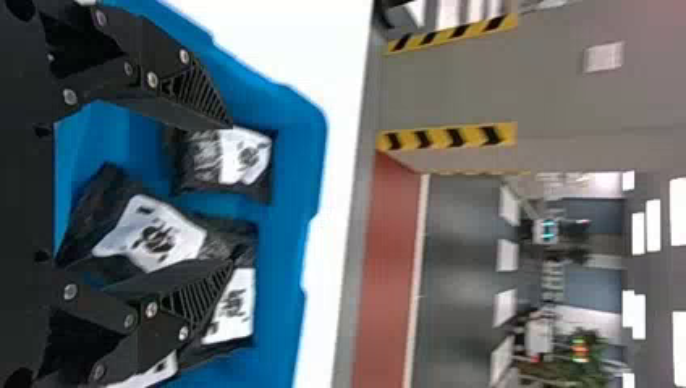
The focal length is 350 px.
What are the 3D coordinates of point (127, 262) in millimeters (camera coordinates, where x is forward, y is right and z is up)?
(255, -162, -52)

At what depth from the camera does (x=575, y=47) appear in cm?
167.0

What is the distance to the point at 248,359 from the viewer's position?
376 millimetres

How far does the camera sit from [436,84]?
6.646 ft

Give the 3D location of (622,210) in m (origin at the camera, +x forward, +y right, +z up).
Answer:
(9.919, 7.791, -0.531)

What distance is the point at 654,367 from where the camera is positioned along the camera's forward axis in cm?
697.2

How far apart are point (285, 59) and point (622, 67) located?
5.707 ft

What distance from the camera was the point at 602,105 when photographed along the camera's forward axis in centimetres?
156.1

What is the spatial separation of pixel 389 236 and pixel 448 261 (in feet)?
4.26

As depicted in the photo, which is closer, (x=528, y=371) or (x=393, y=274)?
(x=393, y=274)

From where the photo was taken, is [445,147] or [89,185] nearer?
[89,185]

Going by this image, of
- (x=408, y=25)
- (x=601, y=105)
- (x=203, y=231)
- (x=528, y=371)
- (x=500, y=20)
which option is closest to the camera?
(x=203, y=231)

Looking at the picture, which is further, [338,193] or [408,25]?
[408,25]

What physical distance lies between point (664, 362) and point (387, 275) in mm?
7398

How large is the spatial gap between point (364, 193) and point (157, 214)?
1940 millimetres

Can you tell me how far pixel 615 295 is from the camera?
971.9 cm

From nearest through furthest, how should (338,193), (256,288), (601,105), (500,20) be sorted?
(256,288) → (338,193) → (601,105) → (500,20)

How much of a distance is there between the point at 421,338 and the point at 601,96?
7.479 feet

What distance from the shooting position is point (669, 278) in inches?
257.02

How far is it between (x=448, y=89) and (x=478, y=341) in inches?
154.98

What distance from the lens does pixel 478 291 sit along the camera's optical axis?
4.67 metres

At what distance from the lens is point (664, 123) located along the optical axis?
1436 millimetres

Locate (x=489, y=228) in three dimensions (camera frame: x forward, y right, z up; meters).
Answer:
(5.190, 2.085, -0.540)
